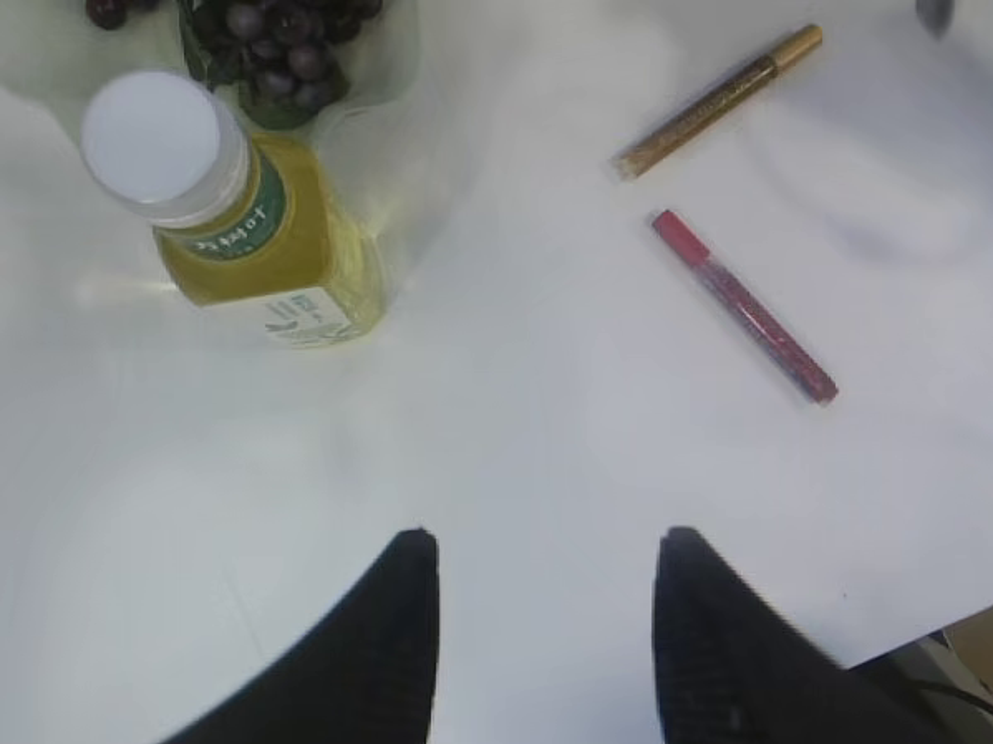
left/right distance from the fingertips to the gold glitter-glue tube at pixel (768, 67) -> right 12 cm
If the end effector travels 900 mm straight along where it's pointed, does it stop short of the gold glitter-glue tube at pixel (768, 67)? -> no
